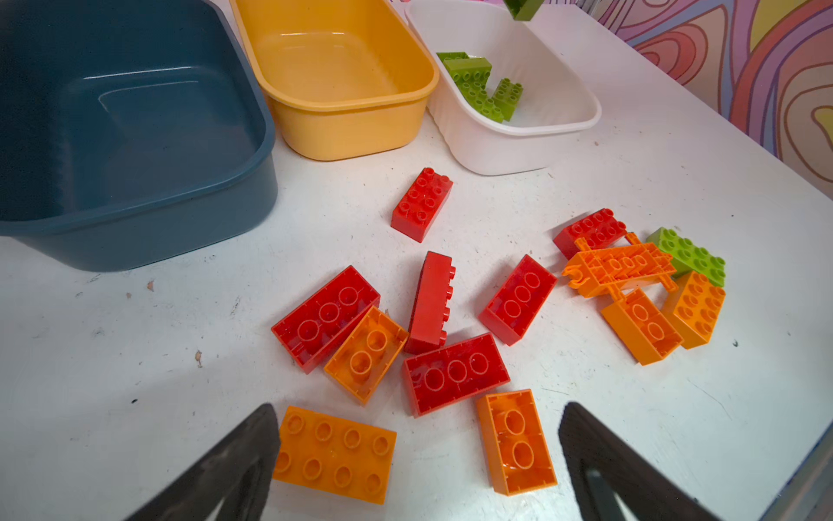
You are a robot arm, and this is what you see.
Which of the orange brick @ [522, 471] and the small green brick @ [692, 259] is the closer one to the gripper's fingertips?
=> the orange brick
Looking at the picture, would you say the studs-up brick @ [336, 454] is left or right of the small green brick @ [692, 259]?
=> left
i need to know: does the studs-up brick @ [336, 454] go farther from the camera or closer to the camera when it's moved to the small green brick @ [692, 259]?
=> farther
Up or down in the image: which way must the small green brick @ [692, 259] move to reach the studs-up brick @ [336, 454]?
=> down
